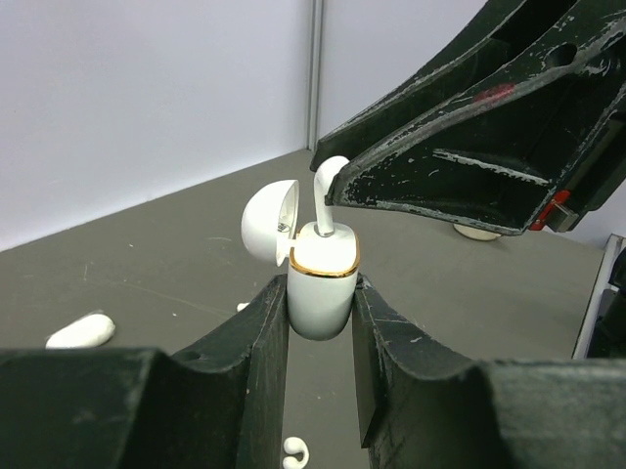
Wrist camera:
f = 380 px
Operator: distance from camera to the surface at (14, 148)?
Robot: 55.9 cm
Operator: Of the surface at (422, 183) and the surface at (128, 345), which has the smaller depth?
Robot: The surface at (422, 183)
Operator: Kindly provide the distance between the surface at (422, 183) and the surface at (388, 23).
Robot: 81.7 cm
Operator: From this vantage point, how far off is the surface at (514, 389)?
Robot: 3.2 cm
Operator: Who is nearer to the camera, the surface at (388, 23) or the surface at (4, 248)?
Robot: The surface at (4, 248)
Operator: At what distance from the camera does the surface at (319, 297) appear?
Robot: 11.5 cm
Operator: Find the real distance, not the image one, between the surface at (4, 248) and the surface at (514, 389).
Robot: 75.0 cm
